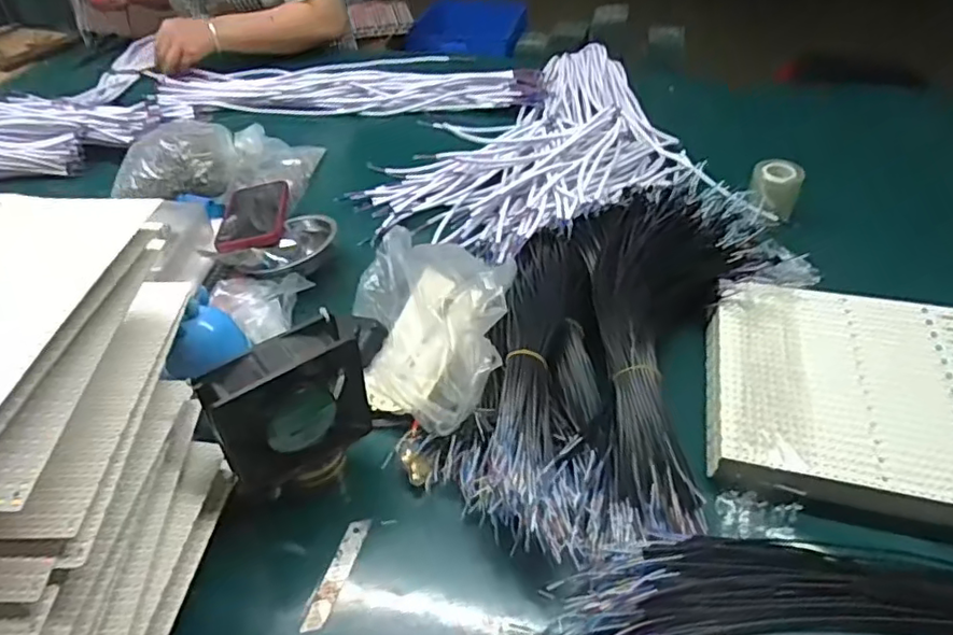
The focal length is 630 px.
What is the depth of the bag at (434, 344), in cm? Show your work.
Opposite edges: (453, 244), (397, 414)
True size ≈ 18.0 cm
Size in the image = √((453 - 397)² + (414 - 244)²) = 179 px
Depth = focal length · true size / size in the image = 630 · 18.0 / 179 = 63.4 cm
